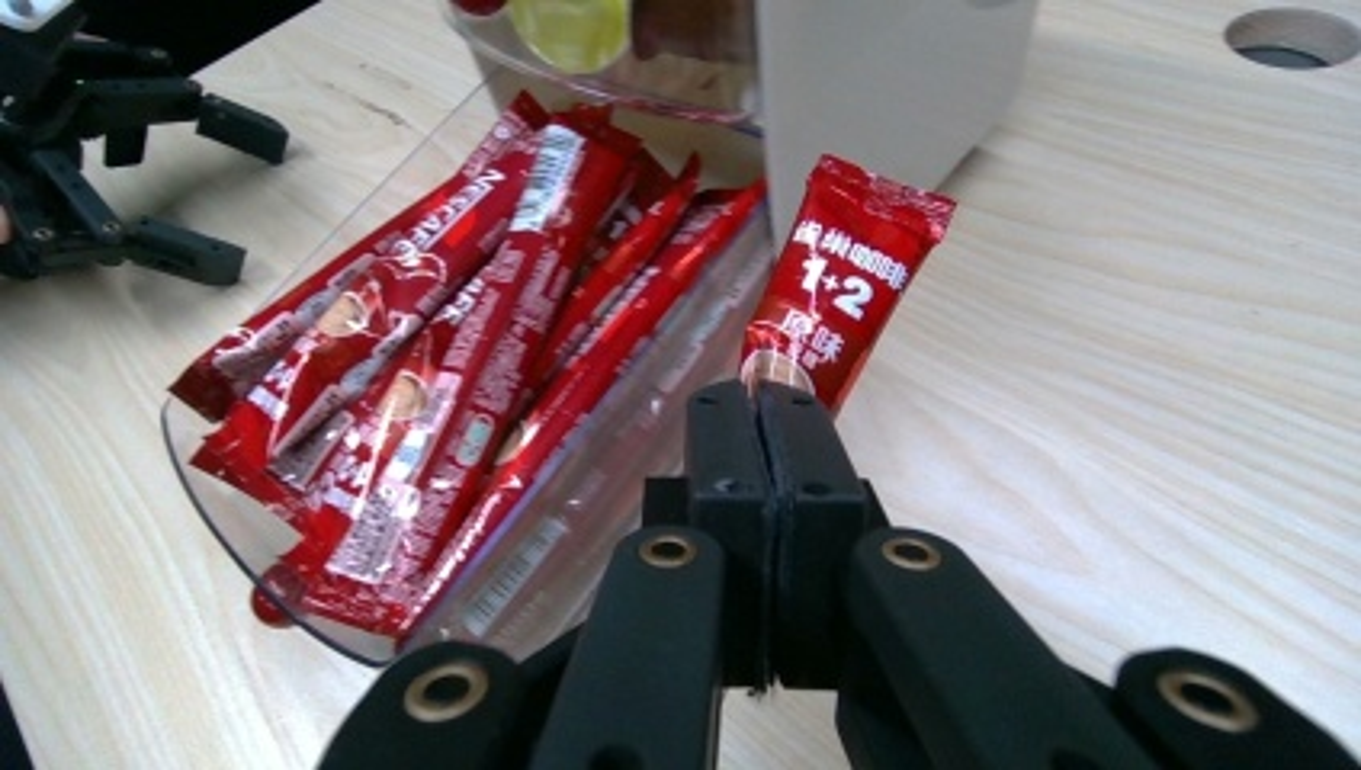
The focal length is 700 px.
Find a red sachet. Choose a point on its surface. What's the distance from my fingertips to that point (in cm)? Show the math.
Where the fingertips would meet: pixel (734, 438), depth ≈ 11.2 cm
Red sachet: pixel (871, 222), depth ≈ 11.7 cm
Forward = object depth - fingertip depth = 11.7 - 11.2 = 0.5 cm
Right of the fingertips ≈ 2.3 cm
Down from the fingertips ≈ -3.6 cm
Straight-line distance = √(forward² + right² + down²) = √(0.5² + 2.3² + (-3.6)²) = 4.3 cm
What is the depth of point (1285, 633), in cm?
17.6
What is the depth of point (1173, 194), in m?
0.264
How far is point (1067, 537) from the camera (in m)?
0.198
